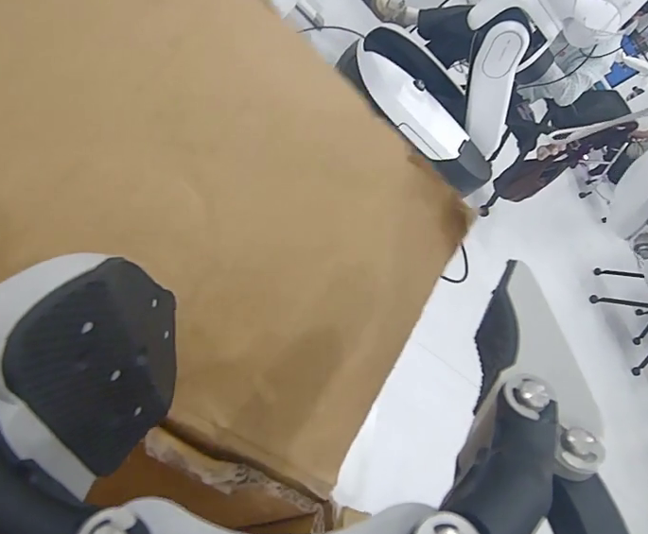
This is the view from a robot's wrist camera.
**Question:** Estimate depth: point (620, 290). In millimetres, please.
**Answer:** Around 3625mm.

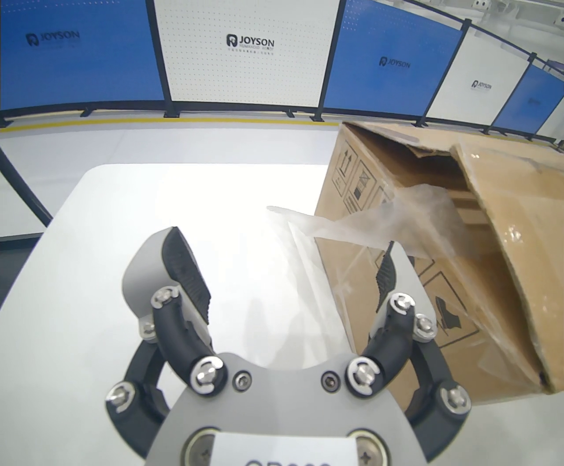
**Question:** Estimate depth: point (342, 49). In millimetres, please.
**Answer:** Around 1938mm.

